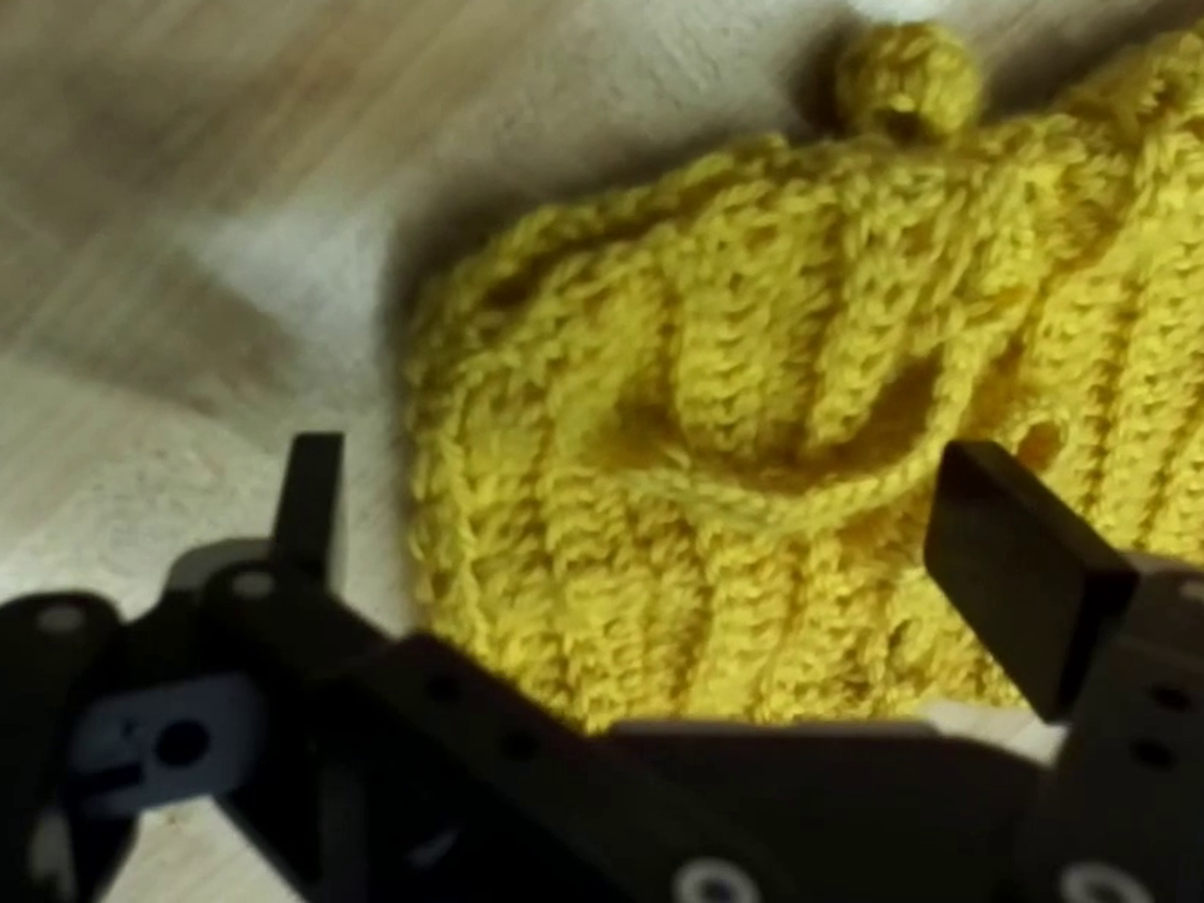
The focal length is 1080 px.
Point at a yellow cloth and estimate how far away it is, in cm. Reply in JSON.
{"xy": [711, 606], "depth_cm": 19.3}
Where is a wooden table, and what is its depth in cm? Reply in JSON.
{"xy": [93, 458], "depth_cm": 16.1}
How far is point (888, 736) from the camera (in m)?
0.097
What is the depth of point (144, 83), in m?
0.138
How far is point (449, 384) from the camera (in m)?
0.163
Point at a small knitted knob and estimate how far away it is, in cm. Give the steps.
Pixel: (907, 83)
Endpoints: (907, 22), (907, 142)
Span in the image = 142 - 22 = 120 px
Physical span ~ 1.8 cm
Depth = focal length * physical span / span in the image = 1080 * 1.8 / 120 = 16.2 cm
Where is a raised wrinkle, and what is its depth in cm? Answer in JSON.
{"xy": [786, 504], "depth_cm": 18.0}
